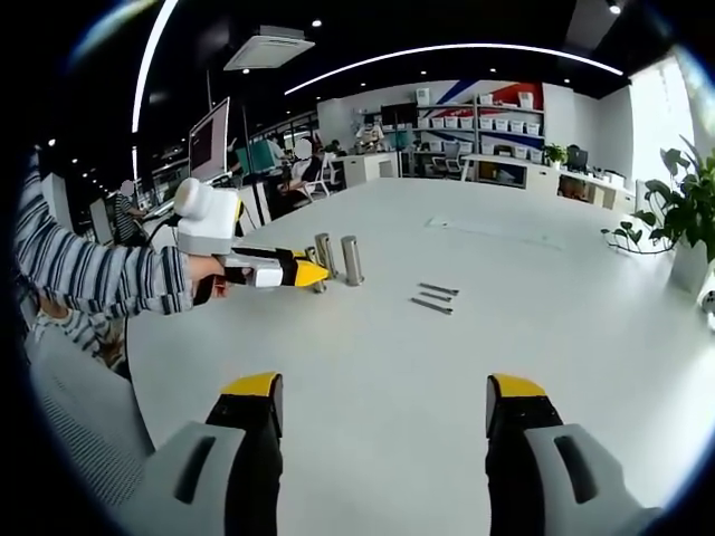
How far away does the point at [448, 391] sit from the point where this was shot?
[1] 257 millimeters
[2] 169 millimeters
2
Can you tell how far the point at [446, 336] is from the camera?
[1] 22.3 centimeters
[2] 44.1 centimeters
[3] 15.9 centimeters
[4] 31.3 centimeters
1
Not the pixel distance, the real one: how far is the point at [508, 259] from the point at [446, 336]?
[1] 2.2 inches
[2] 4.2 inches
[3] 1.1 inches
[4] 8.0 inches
4
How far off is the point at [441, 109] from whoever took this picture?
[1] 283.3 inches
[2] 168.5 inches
2
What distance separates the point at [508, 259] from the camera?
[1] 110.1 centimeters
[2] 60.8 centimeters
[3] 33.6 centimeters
3
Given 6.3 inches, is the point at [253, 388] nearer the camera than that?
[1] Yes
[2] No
1
